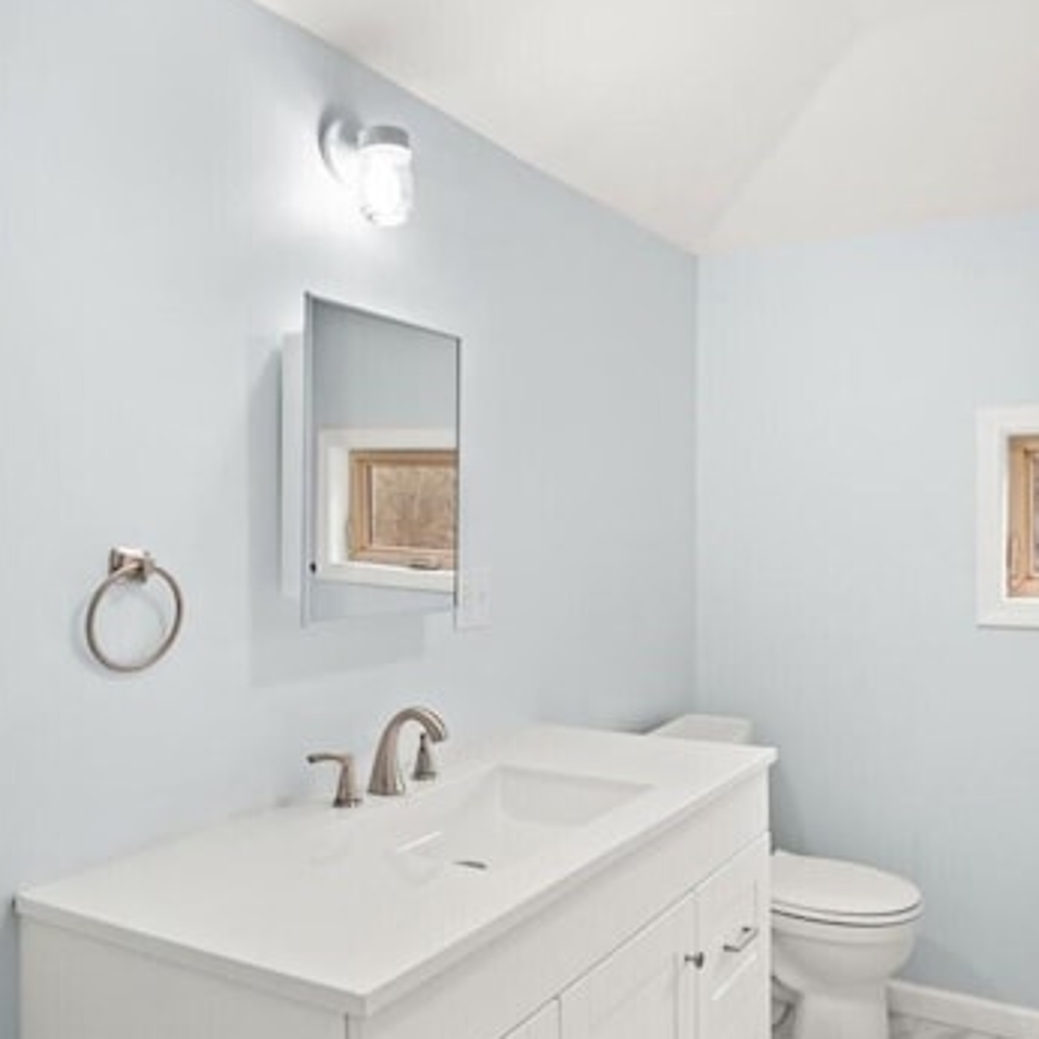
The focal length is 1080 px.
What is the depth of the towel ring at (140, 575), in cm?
155.6
